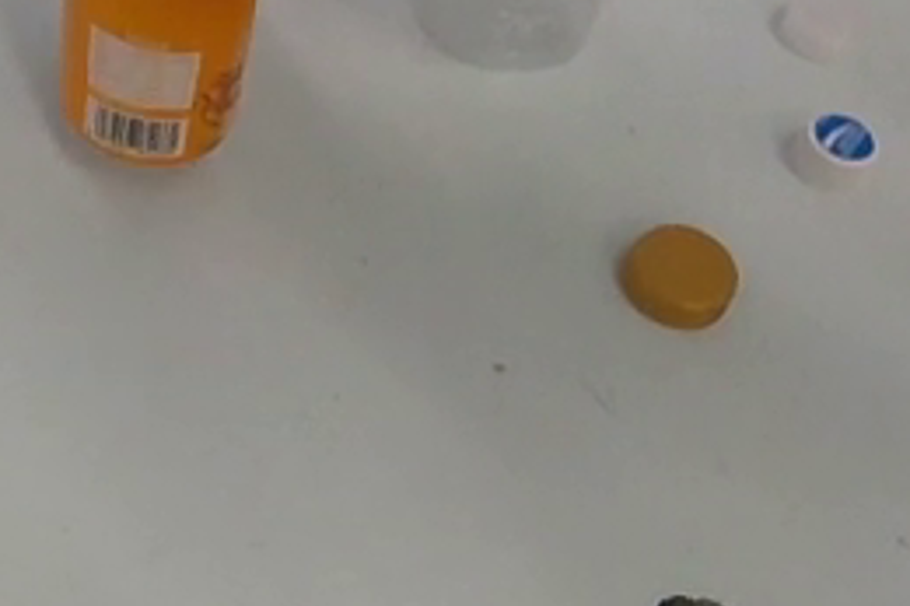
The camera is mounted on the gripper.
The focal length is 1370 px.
### Does the cap at x=680, y=271 have a width above 1 in?
yes

### From the cap at x=680, y=271, which vertical direction in the image leads to the orange bottle at x=159, y=12? Say up or down.
up

### For the orange bottle at x=159, y=12, the stationary target, which direction must the cap at x=680, y=271 be moved horizontally in the image?
left

